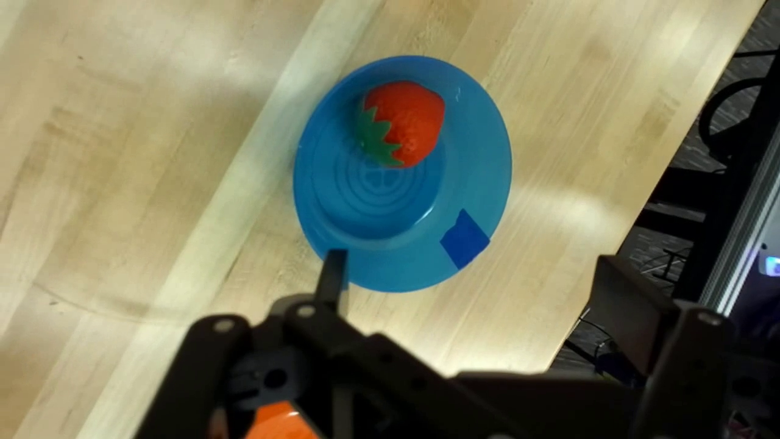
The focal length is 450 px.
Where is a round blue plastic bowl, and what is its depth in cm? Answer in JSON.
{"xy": [478, 164], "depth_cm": 26.5}
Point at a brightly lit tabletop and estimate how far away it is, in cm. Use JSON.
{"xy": [585, 210], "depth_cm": 34.0}
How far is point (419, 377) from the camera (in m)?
0.085
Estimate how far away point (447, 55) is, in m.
0.273
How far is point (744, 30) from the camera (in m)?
0.357
